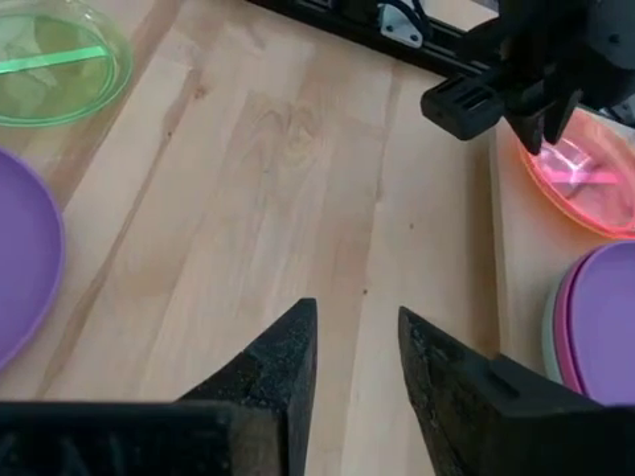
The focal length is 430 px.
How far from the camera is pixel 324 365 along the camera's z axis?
0.30m

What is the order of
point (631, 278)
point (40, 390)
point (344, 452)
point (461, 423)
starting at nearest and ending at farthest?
point (461, 423), point (40, 390), point (344, 452), point (631, 278)

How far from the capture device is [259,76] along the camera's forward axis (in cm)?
41.8

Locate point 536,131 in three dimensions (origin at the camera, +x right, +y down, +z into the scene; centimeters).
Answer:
(16.7, -8.1, 32.9)

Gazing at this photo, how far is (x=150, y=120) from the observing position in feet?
1.17

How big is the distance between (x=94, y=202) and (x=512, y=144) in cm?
36.8

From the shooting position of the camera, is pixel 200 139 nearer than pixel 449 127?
No

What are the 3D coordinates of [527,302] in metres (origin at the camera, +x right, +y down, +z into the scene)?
(0.159, 0.049, 0.327)

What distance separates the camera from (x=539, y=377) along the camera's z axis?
2.59 inches

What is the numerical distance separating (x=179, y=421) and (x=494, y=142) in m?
0.43

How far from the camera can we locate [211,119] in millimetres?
377

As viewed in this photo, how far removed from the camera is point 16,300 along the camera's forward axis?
0.26 metres

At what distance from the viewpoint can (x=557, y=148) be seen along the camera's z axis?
0.42 m

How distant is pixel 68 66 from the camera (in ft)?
1.17

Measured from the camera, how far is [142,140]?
34.7cm

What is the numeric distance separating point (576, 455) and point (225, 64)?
43.1cm

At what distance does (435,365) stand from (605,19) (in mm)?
263

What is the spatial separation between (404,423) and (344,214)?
0.559 feet

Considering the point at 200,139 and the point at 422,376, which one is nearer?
the point at 422,376

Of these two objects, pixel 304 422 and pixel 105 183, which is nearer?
pixel 304 422

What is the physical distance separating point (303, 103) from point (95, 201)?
0.694 feet

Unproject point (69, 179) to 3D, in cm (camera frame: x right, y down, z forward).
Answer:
(-18.5, -4.4, 31.4)

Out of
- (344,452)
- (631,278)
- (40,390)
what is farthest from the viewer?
(631,278)
